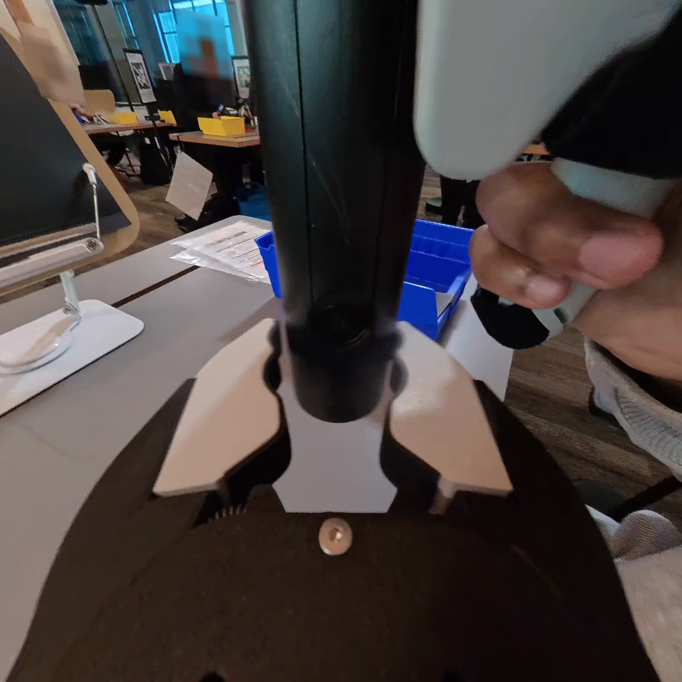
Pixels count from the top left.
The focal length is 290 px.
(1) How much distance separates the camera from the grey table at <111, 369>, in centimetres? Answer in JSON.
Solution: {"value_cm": 37.1}
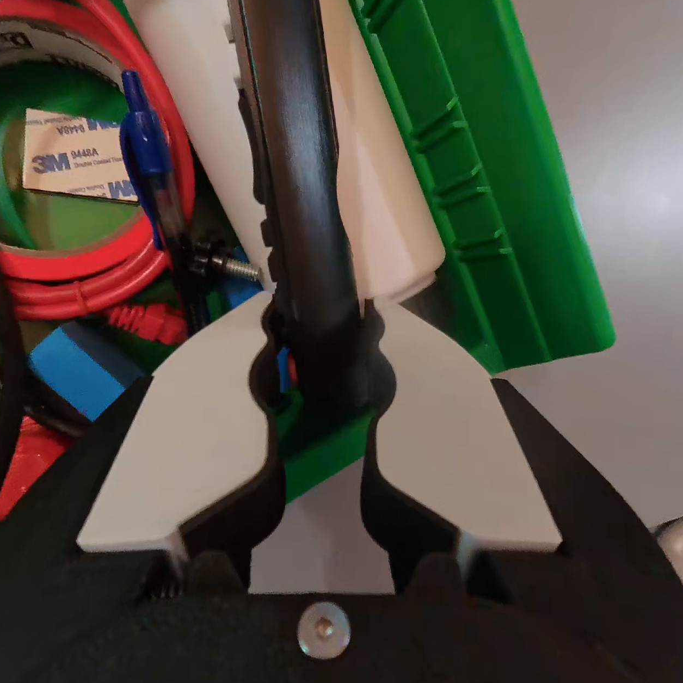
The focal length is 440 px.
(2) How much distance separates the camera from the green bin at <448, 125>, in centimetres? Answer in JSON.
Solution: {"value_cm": 15.3}
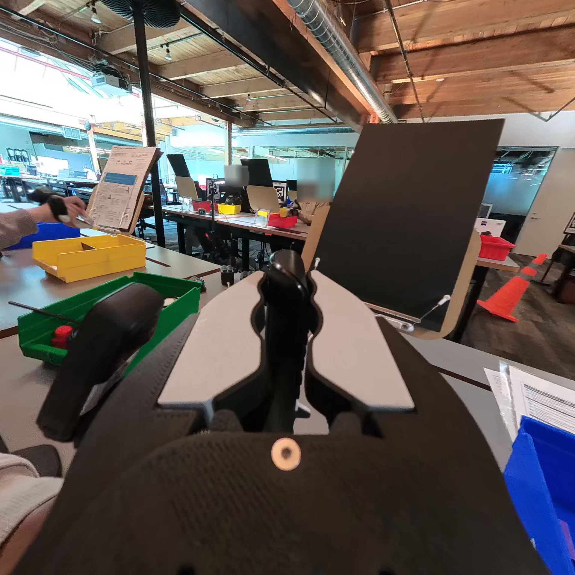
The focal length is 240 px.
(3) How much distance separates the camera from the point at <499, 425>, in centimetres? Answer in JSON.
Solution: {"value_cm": 43.8}
